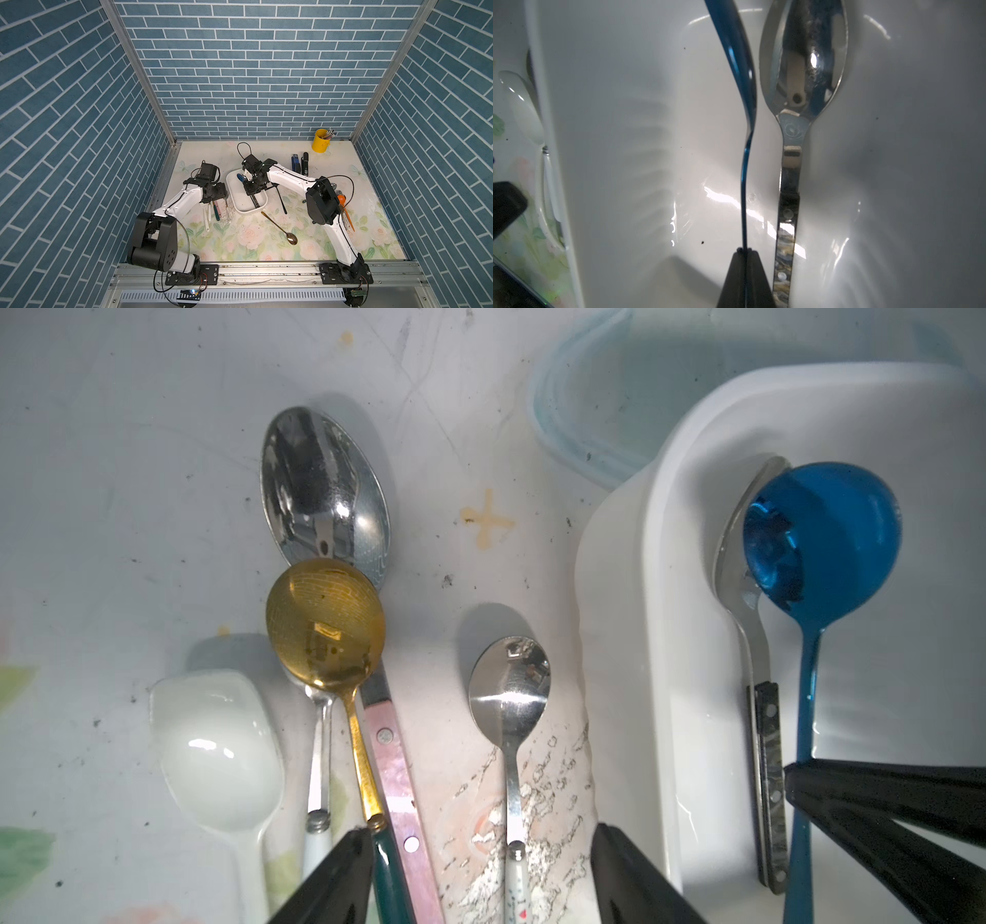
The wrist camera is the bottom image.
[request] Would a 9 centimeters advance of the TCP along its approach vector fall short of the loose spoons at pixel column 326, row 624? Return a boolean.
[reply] False
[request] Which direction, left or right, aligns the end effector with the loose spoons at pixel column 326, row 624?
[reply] left
